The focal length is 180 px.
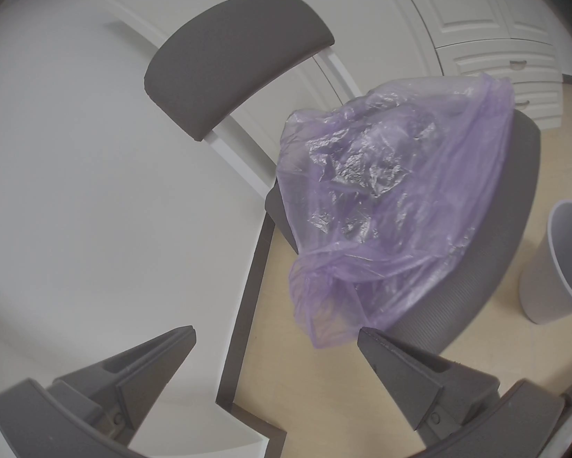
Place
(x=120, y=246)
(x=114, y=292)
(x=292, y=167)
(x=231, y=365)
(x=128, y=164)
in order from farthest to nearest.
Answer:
(x=231, y=365) > (x=128, y=164) > (x=120, y=246) > (x=114, y=292) > (x=292, y=167)

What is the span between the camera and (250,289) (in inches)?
31.46

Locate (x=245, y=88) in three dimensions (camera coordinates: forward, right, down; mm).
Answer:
(278, -69, -259)

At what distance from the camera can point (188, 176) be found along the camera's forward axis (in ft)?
2.271

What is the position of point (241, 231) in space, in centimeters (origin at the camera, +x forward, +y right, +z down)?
(85.9, -21.5, 0.9)

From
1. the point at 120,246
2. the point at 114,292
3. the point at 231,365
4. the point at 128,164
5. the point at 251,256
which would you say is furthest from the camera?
the point at 251,256

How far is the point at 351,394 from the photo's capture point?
1.233 ft

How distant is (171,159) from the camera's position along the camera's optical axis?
64.2 cm

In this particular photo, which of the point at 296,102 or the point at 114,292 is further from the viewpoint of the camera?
the point at 296,102

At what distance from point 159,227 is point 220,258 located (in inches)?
10.92

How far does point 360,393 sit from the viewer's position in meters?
0.365

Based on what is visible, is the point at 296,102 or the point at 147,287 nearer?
the point at 147,287

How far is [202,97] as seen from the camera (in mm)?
257

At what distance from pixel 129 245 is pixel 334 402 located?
0.797 meters

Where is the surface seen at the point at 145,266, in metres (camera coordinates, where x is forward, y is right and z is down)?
(0.476, -0.454, 0.115)

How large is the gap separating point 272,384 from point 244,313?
32.1 cm

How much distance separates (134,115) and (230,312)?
36.72 inches

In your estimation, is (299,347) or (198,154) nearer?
(299,347)

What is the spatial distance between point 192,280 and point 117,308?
278 millimetres

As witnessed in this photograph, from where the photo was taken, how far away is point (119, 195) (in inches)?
17.79

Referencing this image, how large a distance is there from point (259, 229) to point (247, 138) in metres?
0.463

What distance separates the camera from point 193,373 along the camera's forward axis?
0.476 m

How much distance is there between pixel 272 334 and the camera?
65.6cm
